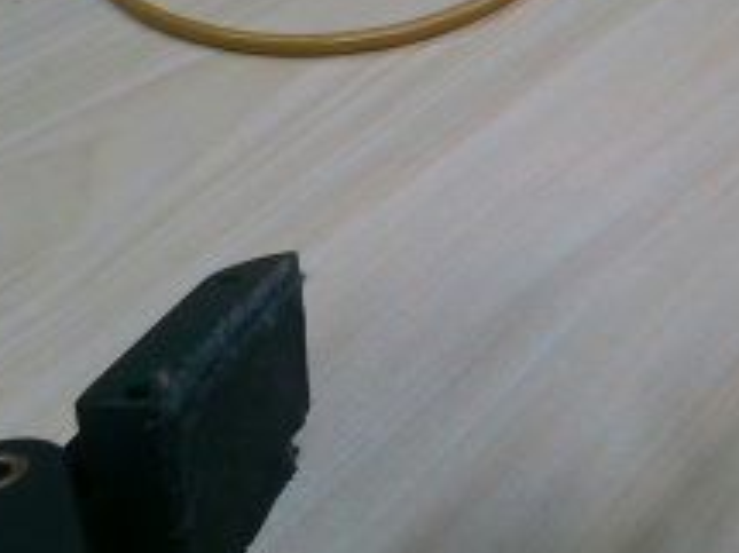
Along the camera's viewing axis, the spot at pixel (x=352, y=142) is 19 cm out.
Along the camera's viewing axis, the spot at pixel (x=675, y=156) is 18 cm out.
From the camera's viewpoint, the farther of the spot at pixel (x=603, y=379) and the spot at pixel (x=702, y=22) is the spot at pixel (x=702, y=22).
Along the camera's viewing axis, the spot at pixel (x=623, y=5) is 21 cm out.
The camera sees the spot at pixel (x=579, y=444) at a depth of 14 cm.
